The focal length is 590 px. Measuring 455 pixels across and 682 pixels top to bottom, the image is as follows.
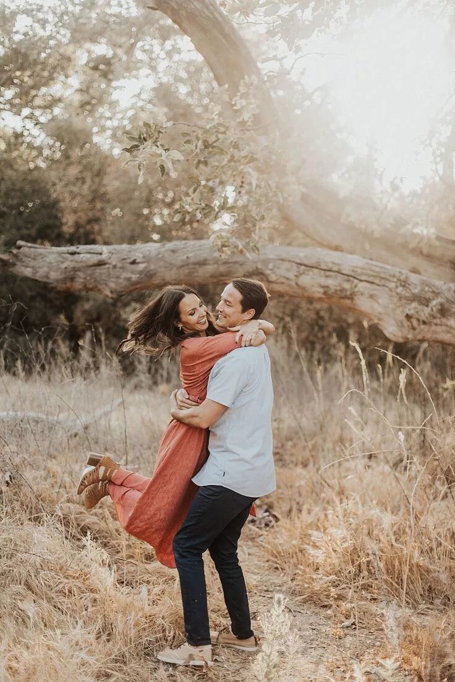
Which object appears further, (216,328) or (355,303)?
(355,303)

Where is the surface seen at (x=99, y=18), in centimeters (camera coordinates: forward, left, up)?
(754, 164, 413)

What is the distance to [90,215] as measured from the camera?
9680 mm

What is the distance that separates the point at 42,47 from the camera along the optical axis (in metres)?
8.19

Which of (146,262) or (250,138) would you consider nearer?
(250,138)

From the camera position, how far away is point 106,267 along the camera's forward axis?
6.66m

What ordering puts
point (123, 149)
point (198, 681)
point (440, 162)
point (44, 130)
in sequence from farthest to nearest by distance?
point (44, 130) > point (440, 162) > point (123, 149) > point (198, 681)

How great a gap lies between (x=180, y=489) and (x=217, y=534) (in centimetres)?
27

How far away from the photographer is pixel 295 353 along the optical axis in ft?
28.8

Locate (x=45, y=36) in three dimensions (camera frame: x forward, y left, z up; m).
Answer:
(8.16, 2.53, 4.23)

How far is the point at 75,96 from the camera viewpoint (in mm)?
8836

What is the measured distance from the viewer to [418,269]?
671 cm

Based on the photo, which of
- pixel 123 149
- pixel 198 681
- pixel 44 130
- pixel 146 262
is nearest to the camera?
pixel 198 681

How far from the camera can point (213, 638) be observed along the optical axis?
3061 millimetres

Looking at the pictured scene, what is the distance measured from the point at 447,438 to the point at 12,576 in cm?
268

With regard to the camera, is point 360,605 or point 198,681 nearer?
point 198,681

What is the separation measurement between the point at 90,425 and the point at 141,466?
845mm

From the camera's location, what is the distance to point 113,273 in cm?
663

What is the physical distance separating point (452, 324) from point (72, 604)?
4.26m

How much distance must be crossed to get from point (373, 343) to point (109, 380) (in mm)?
4390

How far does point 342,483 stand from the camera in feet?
15.2

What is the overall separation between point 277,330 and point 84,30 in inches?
197

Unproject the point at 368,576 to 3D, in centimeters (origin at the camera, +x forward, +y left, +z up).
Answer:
(364, -87, -146)
